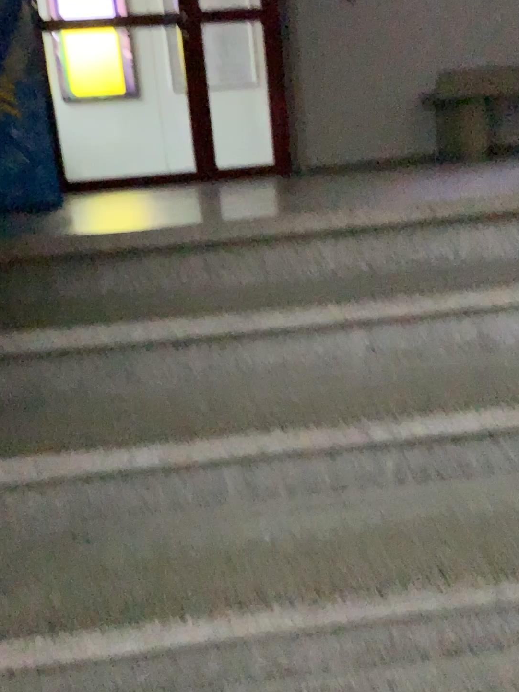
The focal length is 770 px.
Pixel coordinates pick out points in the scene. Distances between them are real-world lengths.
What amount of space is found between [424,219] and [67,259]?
0.91 m

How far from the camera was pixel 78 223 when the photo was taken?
2.82 m

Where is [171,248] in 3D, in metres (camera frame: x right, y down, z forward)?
(-0.22, -0.24, 1.94)

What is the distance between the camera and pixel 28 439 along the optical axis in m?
1.53

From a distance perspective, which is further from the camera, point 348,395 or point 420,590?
point 348,395

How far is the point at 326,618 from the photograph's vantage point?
1.15 metres

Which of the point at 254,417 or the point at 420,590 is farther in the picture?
the point at 254,417

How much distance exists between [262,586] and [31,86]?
8.98 ft

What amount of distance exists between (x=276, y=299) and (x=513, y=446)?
2.09 feet

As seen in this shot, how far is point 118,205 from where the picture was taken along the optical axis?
275 cm

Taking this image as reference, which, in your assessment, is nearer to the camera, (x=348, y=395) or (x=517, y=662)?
(x=517, y=662)

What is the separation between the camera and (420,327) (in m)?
1.69

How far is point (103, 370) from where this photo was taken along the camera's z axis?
170cm

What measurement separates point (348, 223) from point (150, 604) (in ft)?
3.51

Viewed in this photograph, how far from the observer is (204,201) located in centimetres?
219

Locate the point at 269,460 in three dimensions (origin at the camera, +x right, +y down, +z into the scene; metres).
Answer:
(0.02, 0.21, 1.41)

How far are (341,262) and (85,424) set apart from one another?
0.74m

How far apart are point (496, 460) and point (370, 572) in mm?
387

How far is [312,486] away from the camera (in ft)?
4.68

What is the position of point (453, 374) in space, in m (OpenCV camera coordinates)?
(0.40, 0.06, 1.58)

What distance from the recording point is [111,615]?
1182mm
